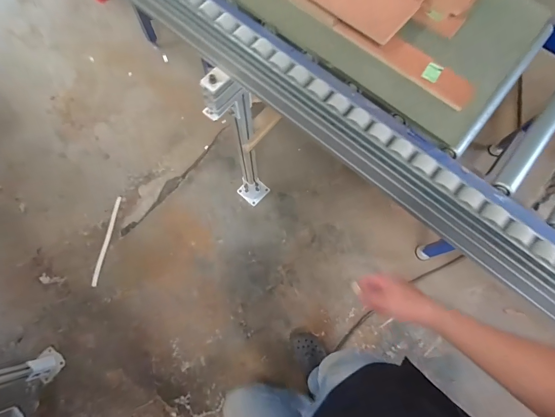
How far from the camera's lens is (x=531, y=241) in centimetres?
46.2

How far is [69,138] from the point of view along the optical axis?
5.039 feet

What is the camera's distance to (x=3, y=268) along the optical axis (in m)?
1.337

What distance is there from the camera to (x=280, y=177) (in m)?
1.593

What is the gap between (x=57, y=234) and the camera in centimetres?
142.5

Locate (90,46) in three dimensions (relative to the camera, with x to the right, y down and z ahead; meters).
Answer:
(-1.042, -0.901, 1.748)

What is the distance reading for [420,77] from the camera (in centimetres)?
90.3

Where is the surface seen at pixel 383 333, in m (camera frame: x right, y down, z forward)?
(0.443, 0.519, 1.309)

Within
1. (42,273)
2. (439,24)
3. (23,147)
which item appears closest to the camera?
(439,24)

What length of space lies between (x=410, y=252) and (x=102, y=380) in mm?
1388

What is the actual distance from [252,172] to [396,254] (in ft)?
2.607

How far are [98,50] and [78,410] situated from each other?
1.755 m

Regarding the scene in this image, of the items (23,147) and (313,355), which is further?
(23,147)

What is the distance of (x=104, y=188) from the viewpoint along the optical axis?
58.64 inches

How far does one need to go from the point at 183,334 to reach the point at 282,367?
42.5 centimetres

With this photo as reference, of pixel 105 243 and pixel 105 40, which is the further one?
pixel 105 40

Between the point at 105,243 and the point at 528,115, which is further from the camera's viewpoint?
the point at 528,115

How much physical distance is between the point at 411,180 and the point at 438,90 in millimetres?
528

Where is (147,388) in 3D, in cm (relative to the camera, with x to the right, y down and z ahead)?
(-50.6, 70.0, 122.3)

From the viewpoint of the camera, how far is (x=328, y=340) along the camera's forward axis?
128.3 centimetres

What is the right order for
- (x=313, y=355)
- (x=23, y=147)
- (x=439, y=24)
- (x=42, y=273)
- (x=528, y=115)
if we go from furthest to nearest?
1. (x=528, y=115)
2. (x=23, y=147)
3. (x=42, y=273)
4. (x=313, y=355)
5. (x=439, y=24)

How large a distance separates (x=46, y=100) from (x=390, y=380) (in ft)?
6.515

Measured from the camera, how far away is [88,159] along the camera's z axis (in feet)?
4.961
